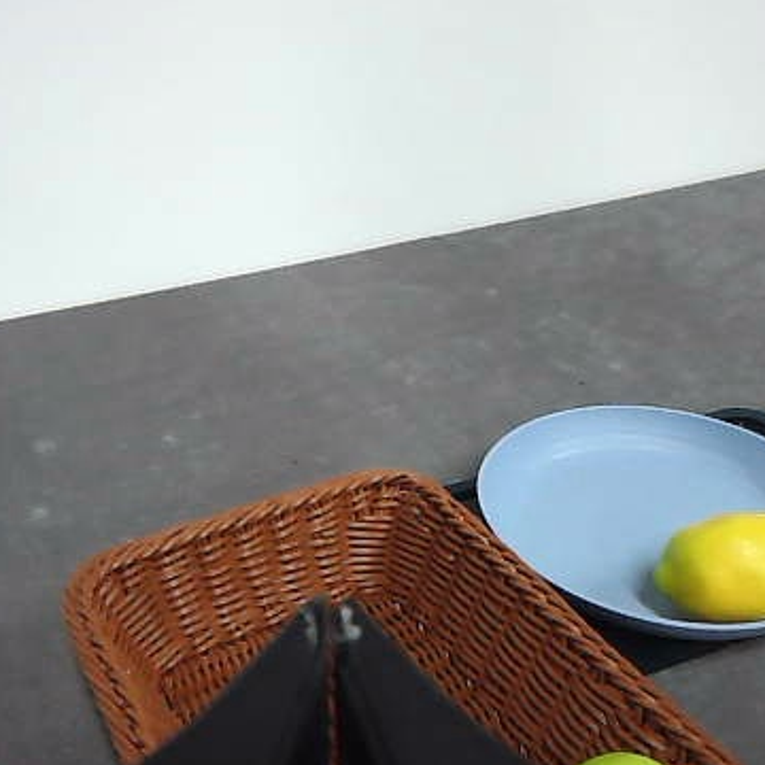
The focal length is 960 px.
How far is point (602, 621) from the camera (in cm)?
49.0
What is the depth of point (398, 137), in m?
0.85
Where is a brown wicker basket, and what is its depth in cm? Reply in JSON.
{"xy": [175, 606], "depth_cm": 46.3}
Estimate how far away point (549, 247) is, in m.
0.90
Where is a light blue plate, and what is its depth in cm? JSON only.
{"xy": [585, 487], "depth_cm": 58.5}
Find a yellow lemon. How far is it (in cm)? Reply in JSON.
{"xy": [736, 568], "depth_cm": 45.3}
